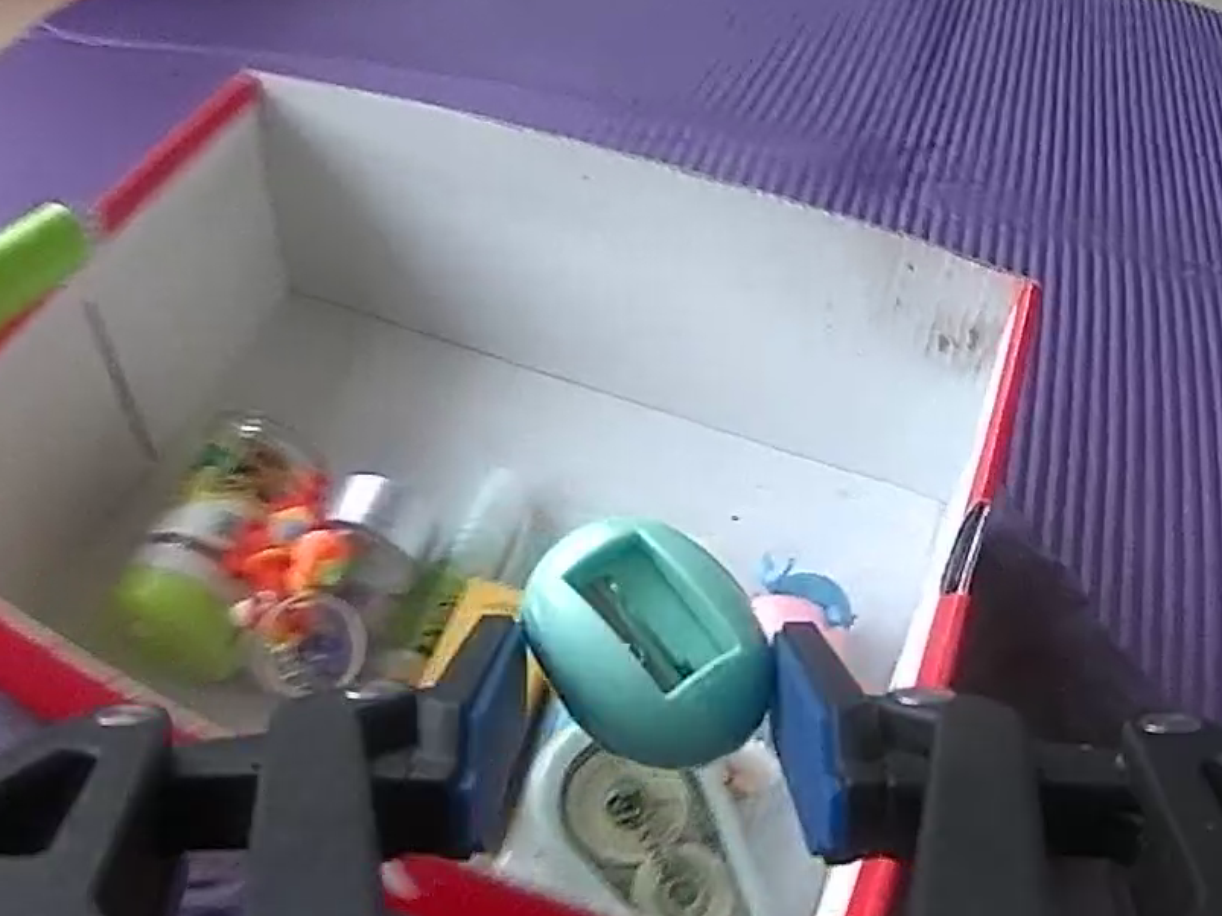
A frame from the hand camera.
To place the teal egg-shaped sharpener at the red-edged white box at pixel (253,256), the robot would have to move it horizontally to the left in the image.
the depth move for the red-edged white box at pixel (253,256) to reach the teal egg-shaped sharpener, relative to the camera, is closer
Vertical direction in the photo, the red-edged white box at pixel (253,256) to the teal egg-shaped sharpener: down.
